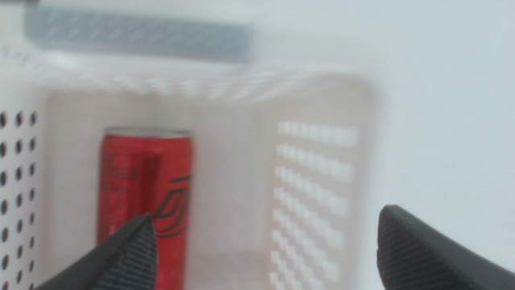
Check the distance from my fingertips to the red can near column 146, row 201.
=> 11.8cm
